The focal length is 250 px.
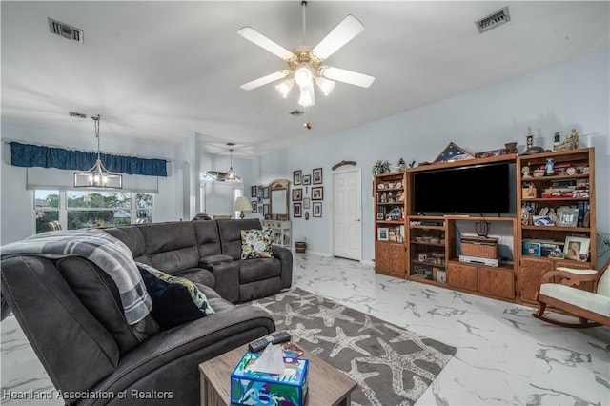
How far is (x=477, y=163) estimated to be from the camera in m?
3.27

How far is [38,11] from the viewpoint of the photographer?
2.04 m

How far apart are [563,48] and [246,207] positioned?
502 centimetres

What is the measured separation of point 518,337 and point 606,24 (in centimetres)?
294

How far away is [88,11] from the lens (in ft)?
6.71

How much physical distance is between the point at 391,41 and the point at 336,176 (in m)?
3.27

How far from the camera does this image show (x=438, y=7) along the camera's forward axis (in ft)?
6.59

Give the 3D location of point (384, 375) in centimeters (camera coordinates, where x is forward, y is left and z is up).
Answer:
(172, -54, -118)

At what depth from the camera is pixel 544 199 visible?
9.02 feet

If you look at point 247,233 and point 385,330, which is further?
point 247,233

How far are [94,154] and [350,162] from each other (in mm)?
5348

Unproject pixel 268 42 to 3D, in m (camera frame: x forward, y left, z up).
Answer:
(1.80, 0.26, 1.15)

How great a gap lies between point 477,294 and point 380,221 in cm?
165

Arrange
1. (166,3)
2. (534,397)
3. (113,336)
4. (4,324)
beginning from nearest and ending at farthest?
(113,336), (534,397), (166,3), (4,324)

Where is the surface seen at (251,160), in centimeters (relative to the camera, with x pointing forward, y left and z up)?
(806, 173, 136)

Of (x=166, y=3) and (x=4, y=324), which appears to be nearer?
(x=166, y=3)

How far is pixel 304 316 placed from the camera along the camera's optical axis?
2.60m

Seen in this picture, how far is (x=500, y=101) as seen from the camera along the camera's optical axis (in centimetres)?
329

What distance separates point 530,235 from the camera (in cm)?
301

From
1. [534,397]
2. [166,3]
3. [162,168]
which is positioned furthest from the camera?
[162,168]

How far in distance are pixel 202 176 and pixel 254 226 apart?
13.9 feet

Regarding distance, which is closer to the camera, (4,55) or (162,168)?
(4,55)

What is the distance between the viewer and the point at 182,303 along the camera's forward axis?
3.94 ft
